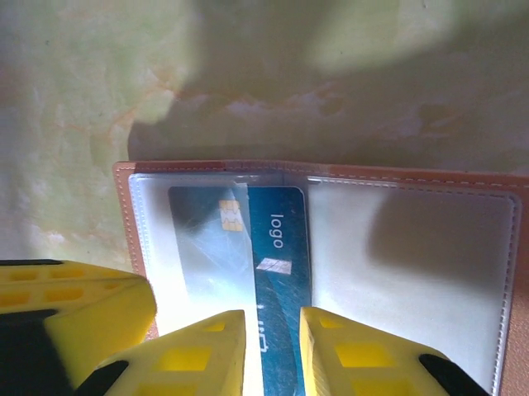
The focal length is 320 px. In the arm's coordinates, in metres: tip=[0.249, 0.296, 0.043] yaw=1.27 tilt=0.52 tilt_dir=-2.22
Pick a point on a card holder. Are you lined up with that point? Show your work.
Card holder: pixel (417, 251)
Going straight down, the gripper lands at: (296, 295)
Error right in the image ≈ 0.035 m
Error up in the image ≈ 0.019 m
Image right, in the arm's axes = (cos(yaw), sin(yaw)) = (cos(1.27), sin(1.27)) = (0.296, 0.955)
Image up, in the arm's axes = (-sin(yaw), cos(yaw)) = (-0.955, 0.296)
Move = error right × image right + error up × image up = 0.035 × (0.296, 0.955) + 0.019 × (-0.955, 0.296) = (-0.008, 0.039) m
Target = tip + move = (0.249, 0.296) + (-0.008, 0.039) = (0.241, 0.335) m
Length of the move = √((-0.008)² + 0.039²) = 0.040 m
Lined up (within 0.02 m)? 0.040 ≥ 0.02, so no
